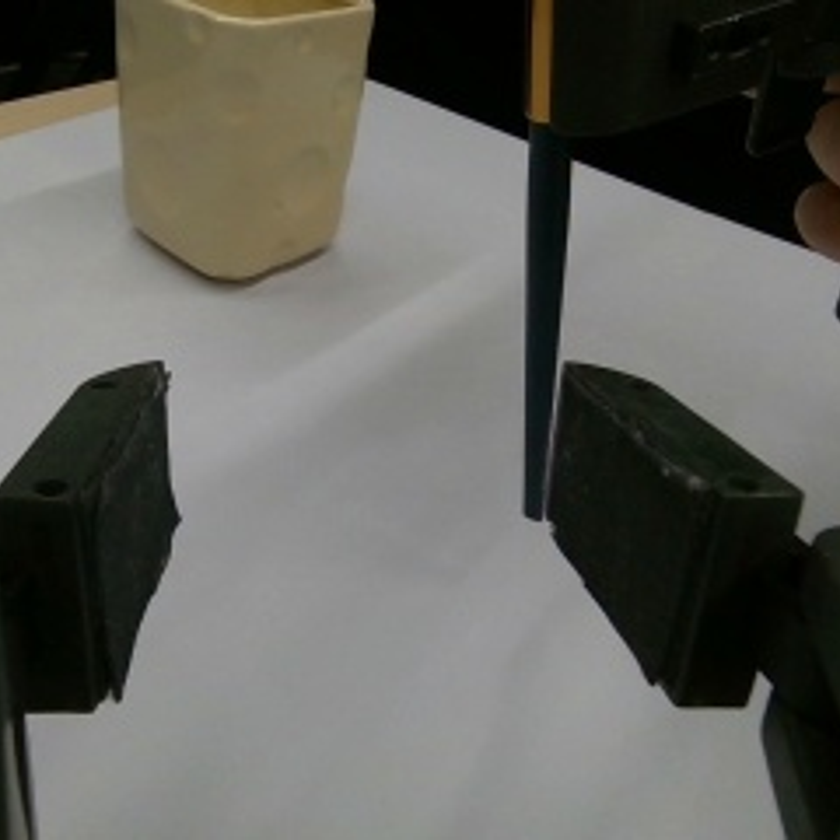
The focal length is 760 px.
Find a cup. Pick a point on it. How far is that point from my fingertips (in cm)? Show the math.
Where the fingertips would meet: at (379, 470), depth ~ 11.4 cm
Cup: at (239, 68), depth ~ 26.6 cm
Forward = object depth - fingertip depth = 26.6 - 11.4 = 15.2 cm
Right of the fingertips ~ -3.6 cm
Down from the fingertips ~ -13.1 cm
Total distance = sqrt(forward**2 + right**2 + down**2) = sqrt(15.2**2 + (-3.6)**2 + (-13.1)**2) = 20.4 cm
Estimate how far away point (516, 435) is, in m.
0.283
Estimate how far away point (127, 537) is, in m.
0.084
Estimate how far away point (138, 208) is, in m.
0.336
